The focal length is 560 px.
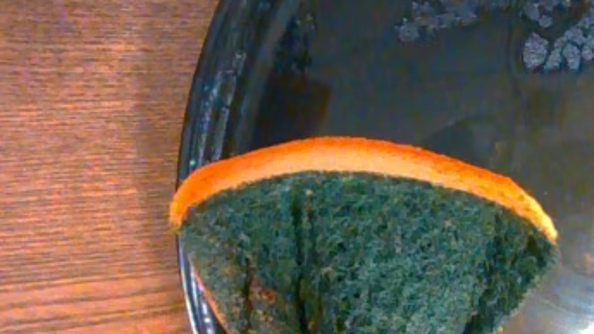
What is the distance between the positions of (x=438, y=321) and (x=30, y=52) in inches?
6.62

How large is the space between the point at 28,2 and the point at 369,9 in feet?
0.36

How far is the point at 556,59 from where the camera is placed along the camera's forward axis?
0.20 meters

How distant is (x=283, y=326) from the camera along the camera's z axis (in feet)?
0.25

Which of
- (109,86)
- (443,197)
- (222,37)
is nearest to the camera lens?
(443,197)

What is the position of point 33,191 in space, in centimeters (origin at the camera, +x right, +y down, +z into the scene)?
(-9.0, 0.9, 20.3)

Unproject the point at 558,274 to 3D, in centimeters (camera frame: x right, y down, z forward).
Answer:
(11.1, 4.5, 22.3)

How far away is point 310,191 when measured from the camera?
0.07 metres

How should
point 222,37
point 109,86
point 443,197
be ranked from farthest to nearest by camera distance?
point 109,86
point 222,37
point 443,197

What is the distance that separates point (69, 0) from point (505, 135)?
6.16 inches

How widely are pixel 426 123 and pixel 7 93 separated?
14.1cm

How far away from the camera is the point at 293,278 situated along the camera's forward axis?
74 millimetres

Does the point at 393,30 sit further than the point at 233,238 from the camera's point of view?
Yes

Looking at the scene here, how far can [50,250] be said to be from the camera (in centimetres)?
20.7

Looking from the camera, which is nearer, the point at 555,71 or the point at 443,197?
the point at 443,197

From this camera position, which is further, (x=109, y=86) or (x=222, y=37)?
(x=109, y=86)

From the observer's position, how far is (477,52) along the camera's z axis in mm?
199

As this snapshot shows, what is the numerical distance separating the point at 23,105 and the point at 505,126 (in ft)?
0.55

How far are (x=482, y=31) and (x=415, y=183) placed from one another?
0.468 feet

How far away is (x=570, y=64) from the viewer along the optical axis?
203 mm

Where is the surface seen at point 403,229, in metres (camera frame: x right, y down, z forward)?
(0.014, 0.008, 0.074)

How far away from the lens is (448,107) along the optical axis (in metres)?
0.20

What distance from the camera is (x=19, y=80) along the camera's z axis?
19.5 centimetres
